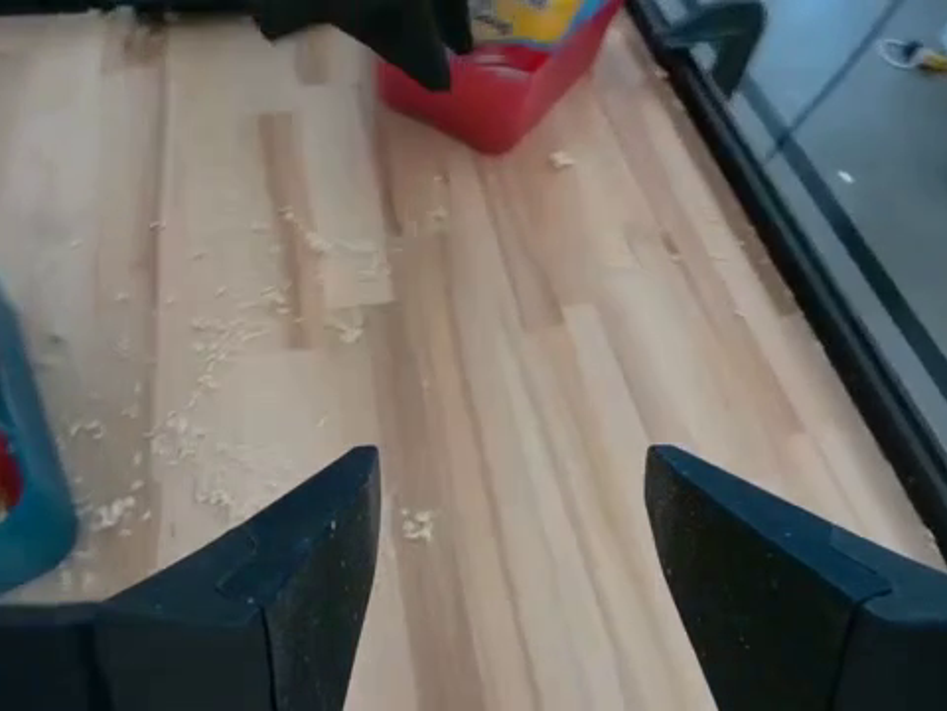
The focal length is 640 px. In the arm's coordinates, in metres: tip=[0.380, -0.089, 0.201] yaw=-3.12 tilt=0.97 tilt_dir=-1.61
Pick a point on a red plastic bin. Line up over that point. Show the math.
Red plastic bin: at (496, 89)
Spot straight below the gripper: (441, 672)
Error right in the picture ≈ 0.025 m
Error up in the picture ≈ 0.336 m
Picture right, in the arm's axes = (cos(yaw), sin(yaw)) = (cos(-3.12), sin(-3.12)) = (-1.000, -0.022)
Picture up, in the arm's axes = (-sin(yaw), cos(yaw)) = (0.022, -1.000)
Move = error right * picture right + error up * picture up = 0.025 * (-1.000, -0.022) + 0.336 * (0.022, -1.000) = (-0.018, -0.337) m
Target = tip + move = (0.380, -0.089) + (-0.018, -0.337) = (0.362, -0.426) m
Length of the move = sqrt((-0.018)^2 + (-0.337)^2) = 0.337 m
Lined up before the move (within 0.02 m)? 0.337 >= 0.02, so no
